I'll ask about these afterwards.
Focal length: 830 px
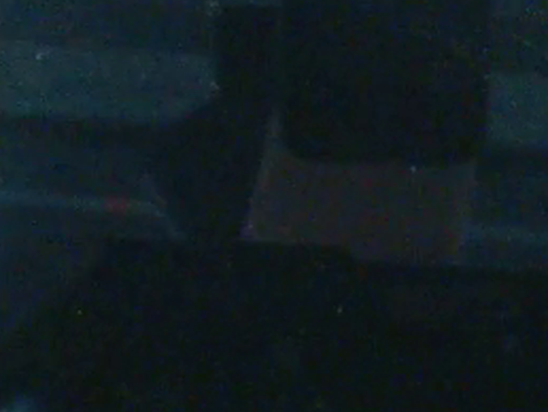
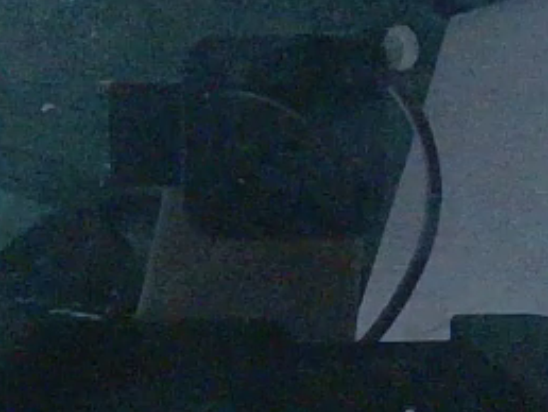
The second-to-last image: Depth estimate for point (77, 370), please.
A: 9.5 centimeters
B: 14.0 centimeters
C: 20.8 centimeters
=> A: 9.5 centimeters
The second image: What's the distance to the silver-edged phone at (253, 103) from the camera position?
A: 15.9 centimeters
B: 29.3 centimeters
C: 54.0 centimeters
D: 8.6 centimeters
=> D: 8.6 centimeters
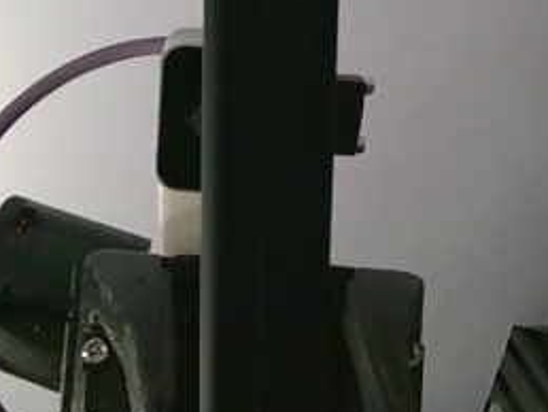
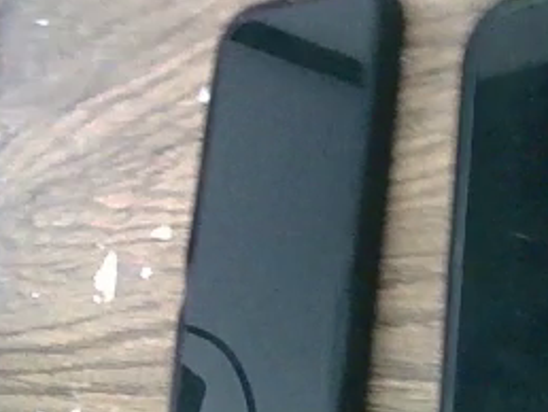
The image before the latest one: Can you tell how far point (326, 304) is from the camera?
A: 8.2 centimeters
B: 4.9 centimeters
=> A: 8.2 centimeters
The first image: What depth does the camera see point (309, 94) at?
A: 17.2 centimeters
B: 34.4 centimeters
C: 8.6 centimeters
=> C: 8.6 centimeters
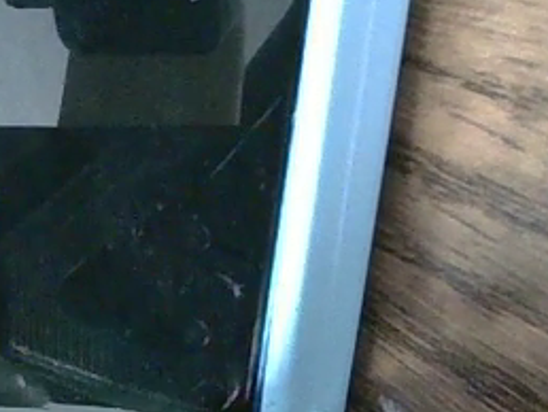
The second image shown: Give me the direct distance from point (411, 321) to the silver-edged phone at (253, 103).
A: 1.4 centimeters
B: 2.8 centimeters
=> B: 2.8 centimeters
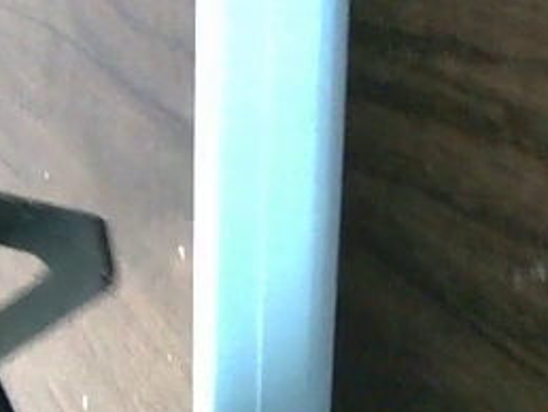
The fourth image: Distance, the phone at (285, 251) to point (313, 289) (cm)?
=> 1.6 centimeters
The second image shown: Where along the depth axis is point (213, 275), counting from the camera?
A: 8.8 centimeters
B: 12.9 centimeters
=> A: 8.8 centimeters
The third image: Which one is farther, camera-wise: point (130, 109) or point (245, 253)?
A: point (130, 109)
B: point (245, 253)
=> A: point (130, 109)
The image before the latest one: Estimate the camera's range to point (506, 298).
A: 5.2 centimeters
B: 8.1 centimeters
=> B: 8.1 centimeters
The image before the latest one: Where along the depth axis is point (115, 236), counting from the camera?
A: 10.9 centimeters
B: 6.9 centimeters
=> A: 10.9 centimeters
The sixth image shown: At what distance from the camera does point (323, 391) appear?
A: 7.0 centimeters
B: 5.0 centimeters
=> A: 7.0 centimeters
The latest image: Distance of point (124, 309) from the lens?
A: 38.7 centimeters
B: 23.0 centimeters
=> B: 23.0 centimeters
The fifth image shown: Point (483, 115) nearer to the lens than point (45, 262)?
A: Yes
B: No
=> A: Yes
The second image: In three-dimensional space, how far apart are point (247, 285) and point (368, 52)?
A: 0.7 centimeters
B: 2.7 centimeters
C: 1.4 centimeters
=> B: 2.7 centimeters
